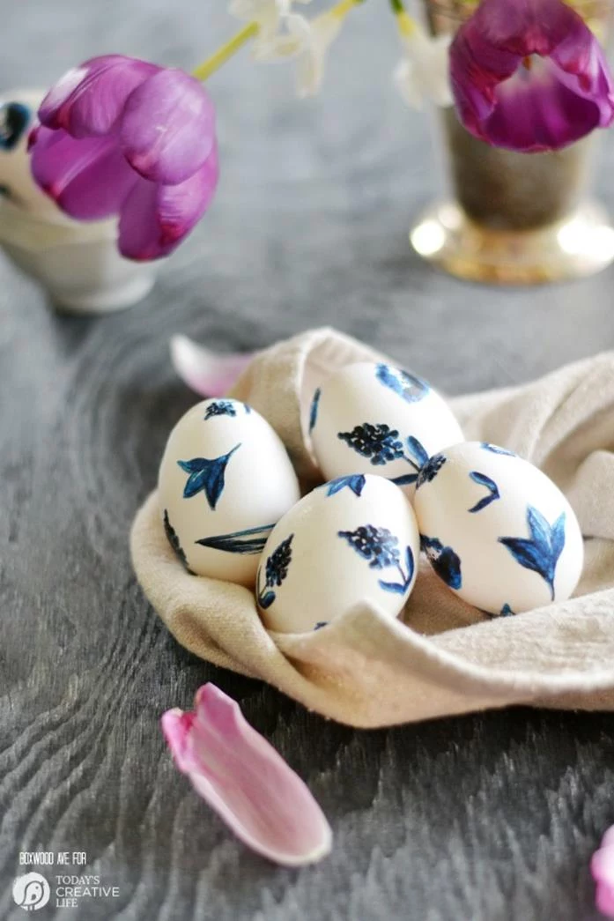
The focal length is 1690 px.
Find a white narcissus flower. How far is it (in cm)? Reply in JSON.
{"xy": [305, 48], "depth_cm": 60.8}
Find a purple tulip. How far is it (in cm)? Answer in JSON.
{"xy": [128, 150], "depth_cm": 53.1}
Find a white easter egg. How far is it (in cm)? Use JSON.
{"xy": [223, 489], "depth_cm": 49.1}
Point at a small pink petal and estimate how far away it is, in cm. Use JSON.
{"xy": [247, 781], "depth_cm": 45.4}
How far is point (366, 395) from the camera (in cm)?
50.8
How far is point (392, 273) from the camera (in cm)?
70.8
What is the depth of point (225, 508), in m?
0.491
